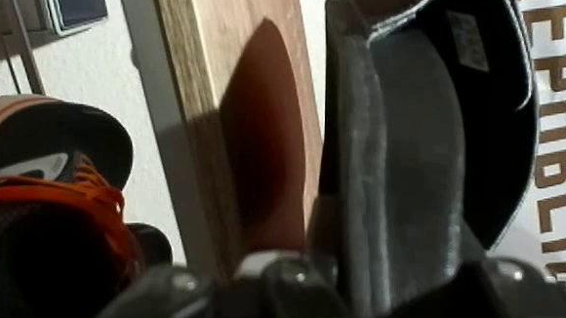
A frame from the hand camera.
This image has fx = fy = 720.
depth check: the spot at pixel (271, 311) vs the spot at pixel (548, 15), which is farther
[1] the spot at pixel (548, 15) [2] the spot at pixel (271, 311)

1

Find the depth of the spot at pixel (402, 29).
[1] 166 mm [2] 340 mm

1

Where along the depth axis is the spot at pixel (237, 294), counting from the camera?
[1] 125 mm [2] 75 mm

1

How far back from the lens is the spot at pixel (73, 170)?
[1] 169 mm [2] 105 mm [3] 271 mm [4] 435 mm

4

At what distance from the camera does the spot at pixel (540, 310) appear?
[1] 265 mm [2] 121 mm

2

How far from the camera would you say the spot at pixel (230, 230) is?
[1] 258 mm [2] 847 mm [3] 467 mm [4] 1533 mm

1

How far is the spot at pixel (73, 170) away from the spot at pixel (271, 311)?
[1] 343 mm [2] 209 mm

1

